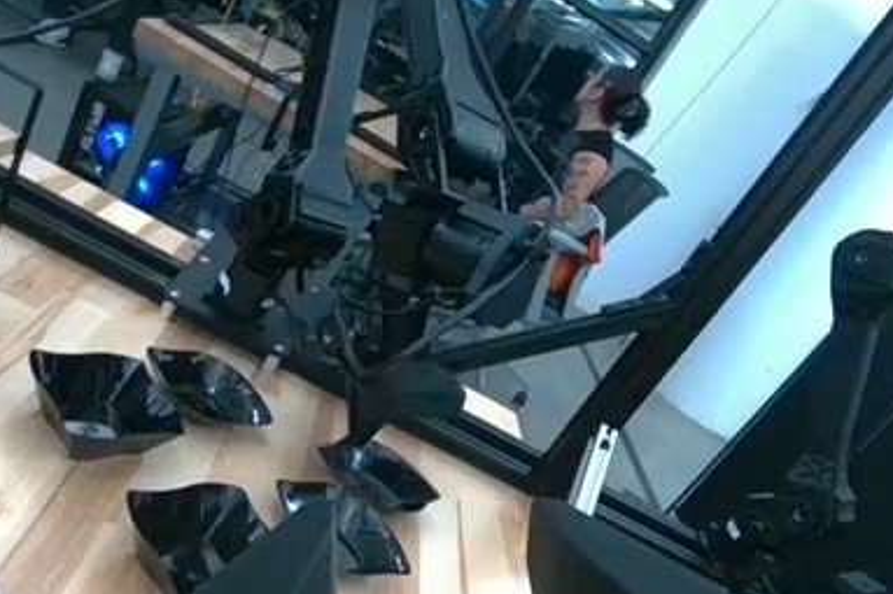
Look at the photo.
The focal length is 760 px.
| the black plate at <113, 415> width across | 8 cm. |
